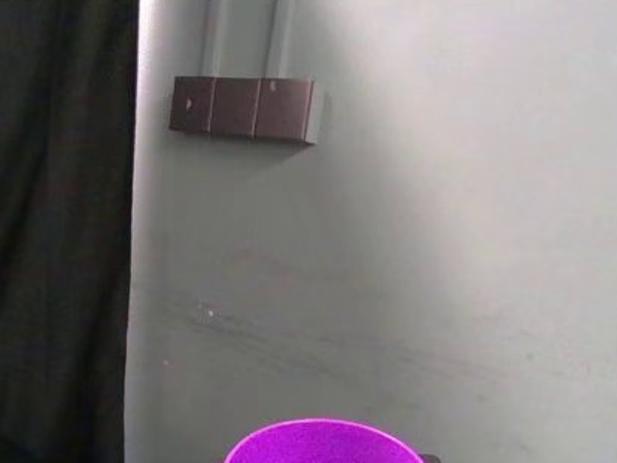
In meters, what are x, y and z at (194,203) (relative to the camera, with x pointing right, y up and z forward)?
(-0.191, 0.047, 0.979)

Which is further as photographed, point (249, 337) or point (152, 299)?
point (152, 299)

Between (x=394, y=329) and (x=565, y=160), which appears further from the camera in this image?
(x=394, y=329)

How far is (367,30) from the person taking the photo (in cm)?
83.4

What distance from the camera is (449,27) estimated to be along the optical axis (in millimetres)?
775

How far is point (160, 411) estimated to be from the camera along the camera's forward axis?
101.5 cm

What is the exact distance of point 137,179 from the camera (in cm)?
104.2

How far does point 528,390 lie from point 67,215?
738 millimetres

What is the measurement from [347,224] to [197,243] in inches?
10.98

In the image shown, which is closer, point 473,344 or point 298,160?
point 473,344

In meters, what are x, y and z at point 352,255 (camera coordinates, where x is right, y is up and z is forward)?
(0.061, -0.034, 0.836)

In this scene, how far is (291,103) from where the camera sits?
858mm

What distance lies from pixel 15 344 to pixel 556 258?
81.7cm

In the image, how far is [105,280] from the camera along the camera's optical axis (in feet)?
3.12

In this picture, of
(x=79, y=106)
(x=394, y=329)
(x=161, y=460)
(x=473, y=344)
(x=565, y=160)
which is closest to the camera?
(x=565, y=160)

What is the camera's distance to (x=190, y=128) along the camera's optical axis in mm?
954

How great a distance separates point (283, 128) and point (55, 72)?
380 mm

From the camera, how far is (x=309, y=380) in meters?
0.87

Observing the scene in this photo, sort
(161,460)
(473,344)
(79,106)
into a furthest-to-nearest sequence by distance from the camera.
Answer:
1. (161,460)
2. (79,106)
3. (473,344)

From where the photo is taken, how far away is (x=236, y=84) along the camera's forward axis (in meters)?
0.91

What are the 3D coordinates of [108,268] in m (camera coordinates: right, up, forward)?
(-0.330, -0.061, 0.950)

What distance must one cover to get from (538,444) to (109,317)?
0.66 m

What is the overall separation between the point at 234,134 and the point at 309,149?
12.2 centimetres
